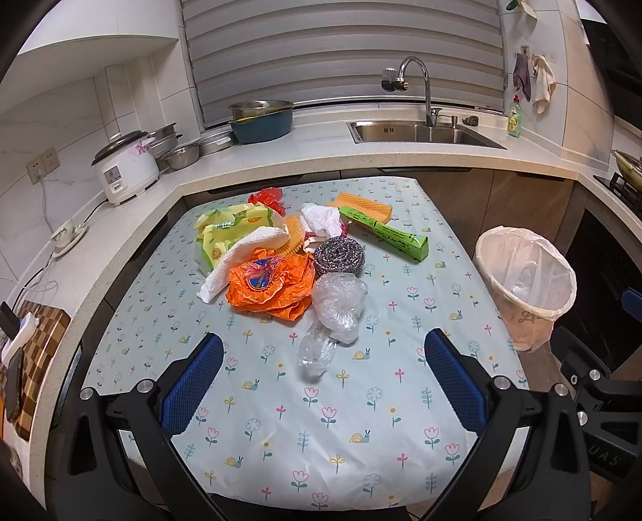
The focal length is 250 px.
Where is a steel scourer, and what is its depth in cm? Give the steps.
Pixel: (339, 255)
Opposite edges: (313, 259), (365, 254)
Apparent span = √((365 − 313)² + (259 − 254)²) = 52 px
True span ≈ 7.3 cm
Distance from the camera = focal length × true span / apparent span = 250 × 7.3 / 52 = 35.1 cm
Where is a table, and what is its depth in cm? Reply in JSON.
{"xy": [401, 347], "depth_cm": 26.7}
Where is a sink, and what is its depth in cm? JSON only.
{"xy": [421, 132], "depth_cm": 96.0}
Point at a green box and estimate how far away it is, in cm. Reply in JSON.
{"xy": [385, 235], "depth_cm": 38.2}
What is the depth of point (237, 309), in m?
0.333
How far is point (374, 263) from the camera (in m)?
0.381
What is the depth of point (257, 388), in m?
0.250
